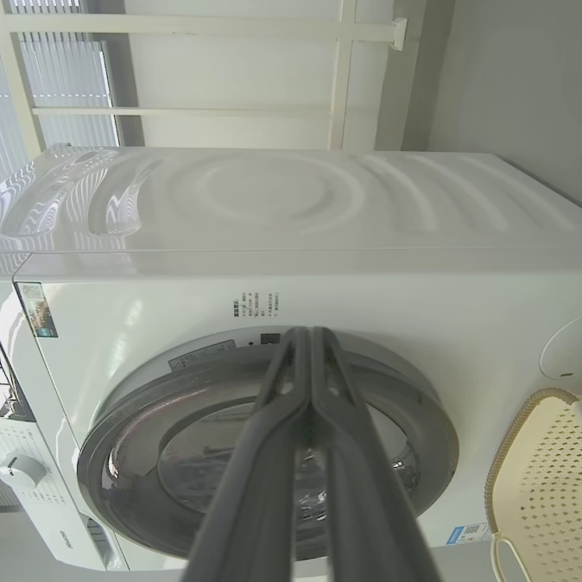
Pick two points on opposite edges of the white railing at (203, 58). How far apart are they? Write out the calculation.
Real size: about 90.1 cm
Edges: (1, 58), (351, 58)
Apparent size = 351 - 1 = 350 px
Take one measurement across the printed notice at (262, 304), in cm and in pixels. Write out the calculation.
Real size: about 4.8 cm
Edges: (232, 304), (279, 304)
Apparent size = 279 - 232 = 47 px
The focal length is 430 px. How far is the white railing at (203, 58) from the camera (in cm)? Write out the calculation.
Depth = focal length * real size / apparent size = 430 * 90.1 / 350 = 110.7 cm
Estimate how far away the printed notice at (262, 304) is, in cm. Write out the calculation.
Depth = focal length * real size / apparent size = 430 * 4.8 / 47 = 43.9 cm
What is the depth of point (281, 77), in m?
1.232
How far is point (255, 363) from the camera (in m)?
0.420
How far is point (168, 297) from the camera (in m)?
0.422
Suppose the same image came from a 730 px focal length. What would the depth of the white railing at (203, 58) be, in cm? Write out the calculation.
Depth = focal length * real size / apparent size = 730 * 90.1 / 350 = 187.9 cm
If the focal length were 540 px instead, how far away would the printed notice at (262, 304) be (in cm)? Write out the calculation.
Depth = focal length * real size / apparent size = 540 * 4.8 / 47 = 55.1 cm
